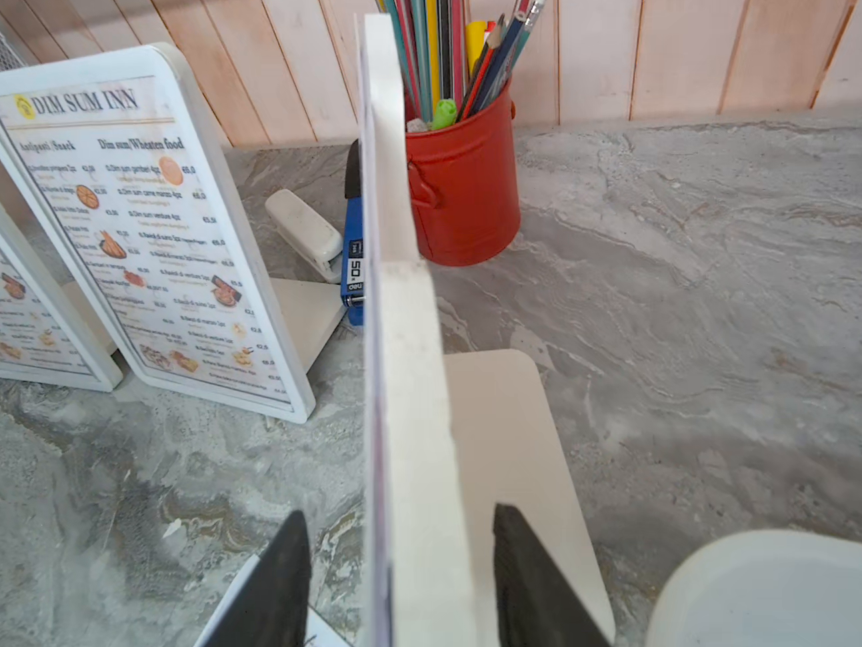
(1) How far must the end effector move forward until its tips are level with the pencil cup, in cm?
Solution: 22.3 cm ahead.
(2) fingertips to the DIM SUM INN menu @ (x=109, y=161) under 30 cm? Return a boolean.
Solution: True
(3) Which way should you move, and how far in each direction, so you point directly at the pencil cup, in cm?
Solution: Needs 3.2 cm to the right and 2.4 cm up to point at the pencil cup.
